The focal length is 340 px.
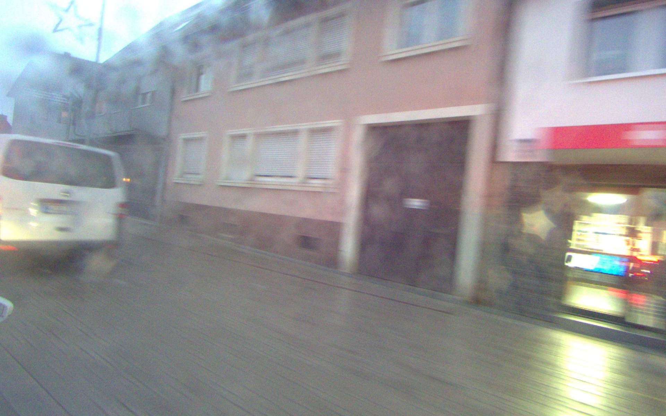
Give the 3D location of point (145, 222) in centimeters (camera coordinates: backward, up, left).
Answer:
(-1376, -18, 761)

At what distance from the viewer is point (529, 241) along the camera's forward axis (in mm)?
5945

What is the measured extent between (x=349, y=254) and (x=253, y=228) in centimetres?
347

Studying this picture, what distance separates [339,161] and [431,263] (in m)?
3.24

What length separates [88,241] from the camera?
5.38 m

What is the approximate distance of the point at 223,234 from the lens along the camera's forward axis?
11155 mm

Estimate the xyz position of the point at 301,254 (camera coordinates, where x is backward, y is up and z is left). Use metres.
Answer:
(-9.02, -0.96, 0.88)

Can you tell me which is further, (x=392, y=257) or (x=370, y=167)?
(x=370, y=167)

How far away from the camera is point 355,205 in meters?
8.16

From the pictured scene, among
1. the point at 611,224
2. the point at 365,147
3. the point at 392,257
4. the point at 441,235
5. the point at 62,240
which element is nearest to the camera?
the point at 62,240

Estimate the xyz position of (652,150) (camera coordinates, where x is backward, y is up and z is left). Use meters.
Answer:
(-4.52, 0.85, -4.20)

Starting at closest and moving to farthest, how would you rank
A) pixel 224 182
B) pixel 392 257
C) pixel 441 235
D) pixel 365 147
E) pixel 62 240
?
1. pixel 62 240
2. pixel 441 235
3. pixel 392 257
4. pixel 365 147
5. pixel 224 182

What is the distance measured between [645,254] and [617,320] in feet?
3.57

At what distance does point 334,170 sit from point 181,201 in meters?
7.05

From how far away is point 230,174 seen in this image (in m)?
11.3

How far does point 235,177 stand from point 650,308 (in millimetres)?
10348

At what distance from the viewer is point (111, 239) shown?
569cm

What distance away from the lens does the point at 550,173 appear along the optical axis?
5.78 m

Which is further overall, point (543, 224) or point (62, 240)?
point (543, 224)

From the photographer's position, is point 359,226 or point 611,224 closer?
point 611,224

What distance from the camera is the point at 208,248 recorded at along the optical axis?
30.9 ft

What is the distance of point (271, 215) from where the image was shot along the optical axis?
32.1 ft

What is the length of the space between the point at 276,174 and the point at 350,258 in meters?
3.52
